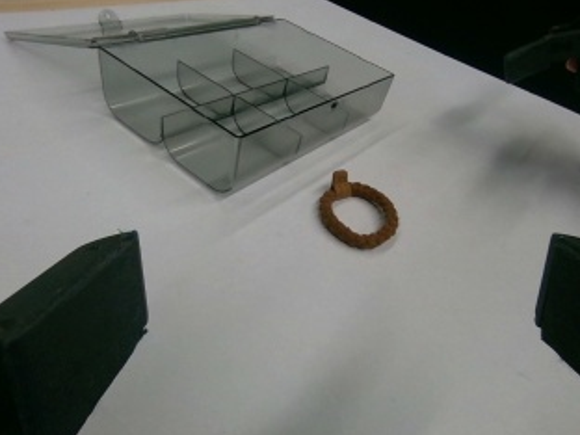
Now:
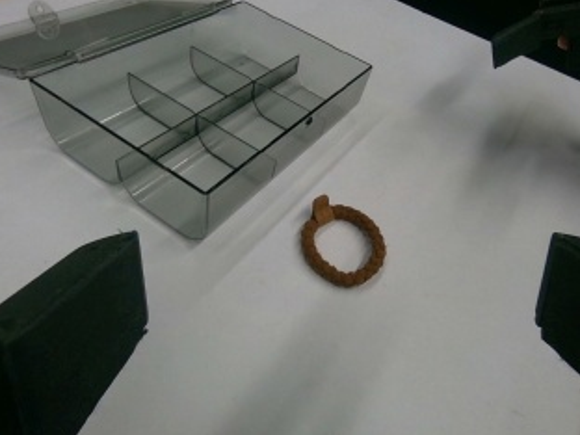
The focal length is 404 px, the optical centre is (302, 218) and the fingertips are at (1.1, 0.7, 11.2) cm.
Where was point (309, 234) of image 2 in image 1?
[328, 200]
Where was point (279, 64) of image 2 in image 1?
[311, 69]
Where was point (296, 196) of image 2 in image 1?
[318, 173]
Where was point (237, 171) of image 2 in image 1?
[268, 127]
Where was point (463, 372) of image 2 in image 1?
[470, 334]
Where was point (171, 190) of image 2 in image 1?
[208, 151]
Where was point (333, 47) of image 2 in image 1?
[359, 58]
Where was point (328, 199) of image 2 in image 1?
[346, 175]
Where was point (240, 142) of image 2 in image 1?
[269, 117]
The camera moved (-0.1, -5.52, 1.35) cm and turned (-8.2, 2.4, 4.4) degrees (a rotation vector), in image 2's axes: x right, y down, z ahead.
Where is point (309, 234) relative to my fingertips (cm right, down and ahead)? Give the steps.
Match in image 1: (328, 200)
Lens distortion: small
Without the rotation = (328, 200) rotated by (8.2, -2.4, -4.4) degrees = (308, 140)
Parallax in y = 140 - 234 = -94 px
Pixels from centre = 140 - 218 = -78 px
Depth = (focal length × move down - pixels from centre × move ahead) / parallax = (404 × (-5.52) - (-78) × 1.35) / (-94) = (-2230.08 - (-105.3)) / (-94) = -2124.78 / (-94) = 22.6 cm
Right of the camera = (x - centre x) × depth / focal length = (309 - 302) × 22.6 / 404 = 0.4 cm
Down from the camera = (y - centre y) × depth / focal length = (234 - 218) × 22.6 / 404 = 0.9 cm
Offset = (right, down, depth) - fingertips = (0.4, 0.9, 22.6) - (1.1, 0.7, 11.2) = (-0.7, 0.2, 11.4) cm
Between the fingers? no
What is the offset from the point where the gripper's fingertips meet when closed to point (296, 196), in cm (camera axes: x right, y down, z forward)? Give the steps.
Match in image 1: (318, 173)
Lens distortion: small
Without the rotation = (318, 173) rotated by (8.2, -2.4, -4.4) degrees = (295, 113)
Parallax in y = 113 - 196 = -83 px
Pixels from centre = 113 - 218 = -105 px
Depth = (focal length × move down - pixels from centre × move ahead) / parallax = (404 × (-5.52) - (-105) × 1.35) / (-83) = (-2230.08 - (-141.75)) / (-83) = -2088.33 / (-83) = 25.2 cm
Right of the camera = (x - centre x) × depth / focal length = (296 - 302) × 25.2 / 404 = -0.4 cm
Down from the camera = (y - centre y) × depth / focal length = (196 - 218) × 25.2 / 404 = -1.4 cm
Offset = (right, down, depth) - fingertips = (-0.4, -1.4, 25.2) - (1.1, 0.7, 11.2) = (-1.5, -2.1, 14.0) cm
Between the fingers? no
